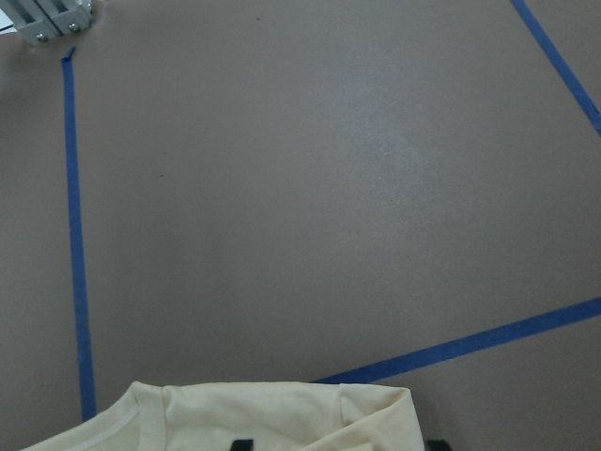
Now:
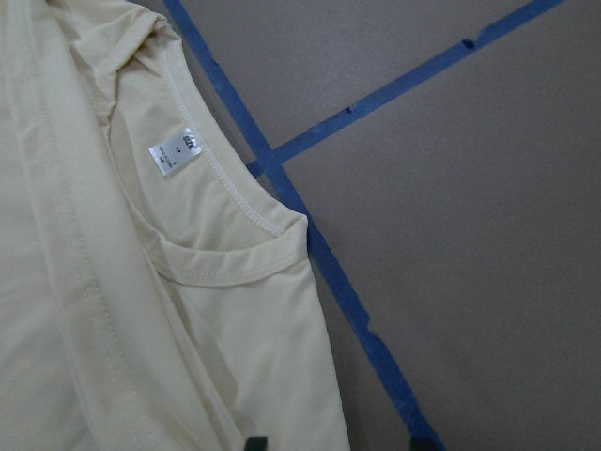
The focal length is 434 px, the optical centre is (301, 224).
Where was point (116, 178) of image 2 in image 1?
out of view
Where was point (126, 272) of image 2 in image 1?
out of view
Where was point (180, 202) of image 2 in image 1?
out of view
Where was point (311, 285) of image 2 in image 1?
out of view
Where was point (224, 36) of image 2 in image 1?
[105, 303]
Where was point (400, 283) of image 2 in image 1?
out of view
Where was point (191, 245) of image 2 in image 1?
out of view
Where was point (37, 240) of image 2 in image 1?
out of view
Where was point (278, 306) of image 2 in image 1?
out of view
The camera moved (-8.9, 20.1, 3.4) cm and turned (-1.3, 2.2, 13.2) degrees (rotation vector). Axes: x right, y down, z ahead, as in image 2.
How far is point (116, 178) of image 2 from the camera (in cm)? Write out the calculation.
Same point in image 1: out of view, so can't triangulate
Depth ≈ 23.9 cm
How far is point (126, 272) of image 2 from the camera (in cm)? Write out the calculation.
Same point in image 1: out of view, so can't triangulate
Depth ≈ 21.5 cm
